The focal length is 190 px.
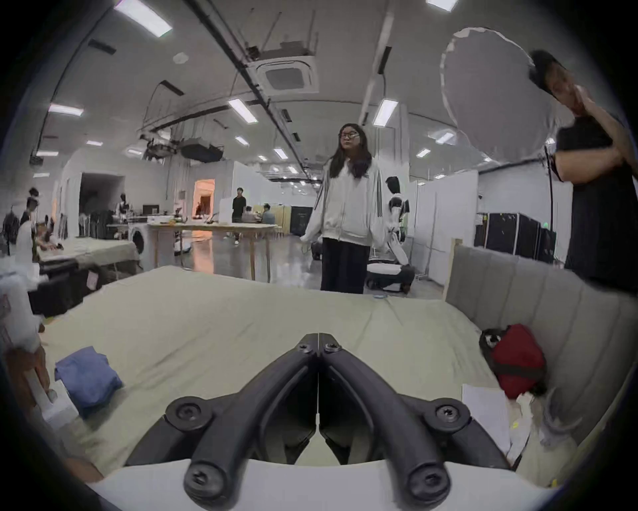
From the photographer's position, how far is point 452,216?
2384 mm

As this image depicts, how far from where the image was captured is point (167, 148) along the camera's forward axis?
495.5 centimetres

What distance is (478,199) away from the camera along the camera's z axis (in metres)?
1.820

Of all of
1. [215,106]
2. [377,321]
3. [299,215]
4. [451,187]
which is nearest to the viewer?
[377,321]

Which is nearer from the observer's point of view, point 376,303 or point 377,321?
point 377,321

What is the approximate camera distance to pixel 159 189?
5372 millimetres

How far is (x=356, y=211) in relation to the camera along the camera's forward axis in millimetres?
1210

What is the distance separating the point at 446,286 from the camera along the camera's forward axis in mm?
974

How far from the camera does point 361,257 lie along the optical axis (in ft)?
4.214

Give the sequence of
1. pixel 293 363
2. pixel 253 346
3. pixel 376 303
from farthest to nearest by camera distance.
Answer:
pixel 376 303 > pixel 253 346 > pixel 293 363

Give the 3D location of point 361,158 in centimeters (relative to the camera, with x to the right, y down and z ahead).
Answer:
(29.3, -67.5, 118.2)

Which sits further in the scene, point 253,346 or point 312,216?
point 312,216

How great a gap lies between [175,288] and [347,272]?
1.093 metres

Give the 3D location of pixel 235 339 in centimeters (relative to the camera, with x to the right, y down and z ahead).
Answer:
(-26.7, 26.9, 52.9)

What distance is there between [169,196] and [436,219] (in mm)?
8822

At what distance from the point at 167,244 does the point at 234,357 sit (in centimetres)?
282.8

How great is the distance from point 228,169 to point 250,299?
723.3cm

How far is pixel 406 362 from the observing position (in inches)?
18.75

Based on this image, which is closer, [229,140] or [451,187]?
[451,187]

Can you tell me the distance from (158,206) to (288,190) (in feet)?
18.208

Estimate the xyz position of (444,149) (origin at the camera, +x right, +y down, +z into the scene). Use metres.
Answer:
(5.113, -4.340, 5.815)

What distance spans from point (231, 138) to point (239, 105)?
4.206 metres

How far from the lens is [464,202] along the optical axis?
6.824 ft
